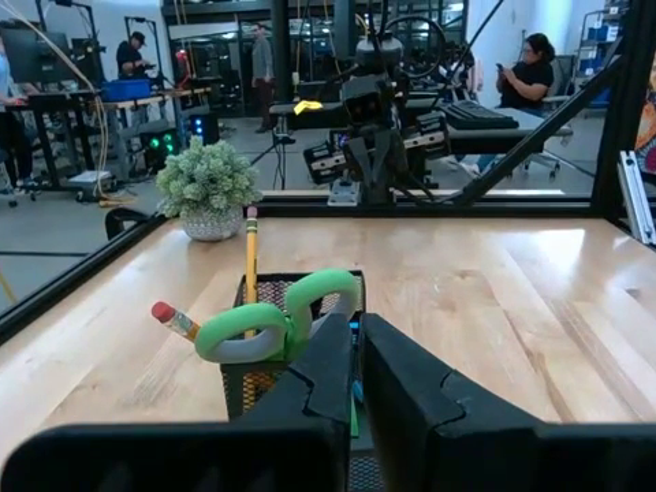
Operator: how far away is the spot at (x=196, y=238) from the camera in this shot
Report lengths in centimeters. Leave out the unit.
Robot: 65.6
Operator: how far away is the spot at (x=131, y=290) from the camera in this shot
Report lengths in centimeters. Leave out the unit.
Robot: 51.7
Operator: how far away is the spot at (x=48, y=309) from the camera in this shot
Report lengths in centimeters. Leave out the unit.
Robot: 47.3
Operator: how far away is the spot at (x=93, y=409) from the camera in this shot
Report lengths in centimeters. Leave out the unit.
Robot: 33.2
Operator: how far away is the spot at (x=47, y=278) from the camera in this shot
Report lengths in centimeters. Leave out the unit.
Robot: 251.0
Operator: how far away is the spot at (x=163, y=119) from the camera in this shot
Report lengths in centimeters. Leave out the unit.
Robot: 500.7
